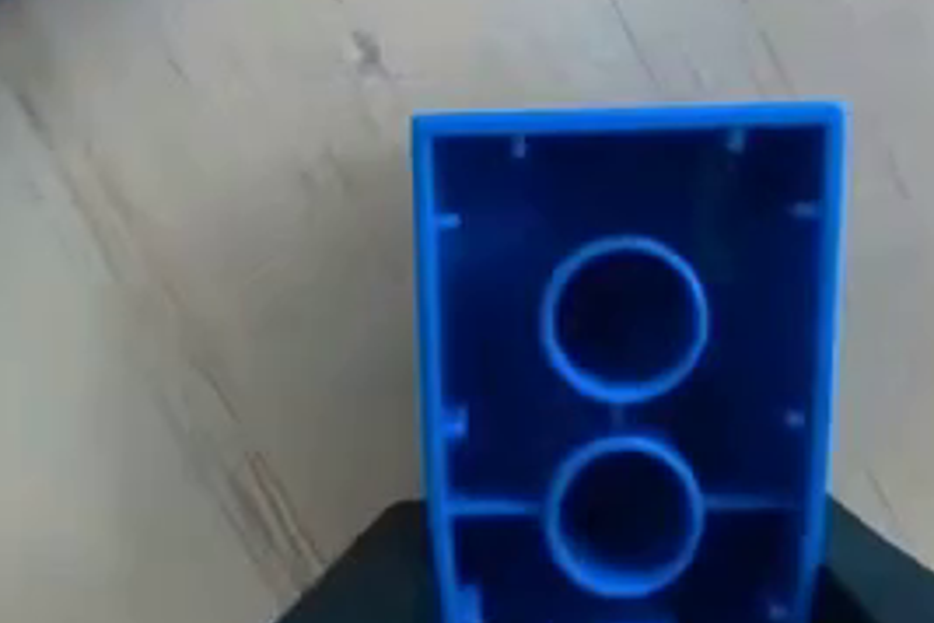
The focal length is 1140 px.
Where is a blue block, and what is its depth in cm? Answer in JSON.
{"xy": [627, 229], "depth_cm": 8.5}
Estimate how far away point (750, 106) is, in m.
0.08
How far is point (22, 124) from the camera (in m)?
0.10
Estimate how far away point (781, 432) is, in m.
0.08
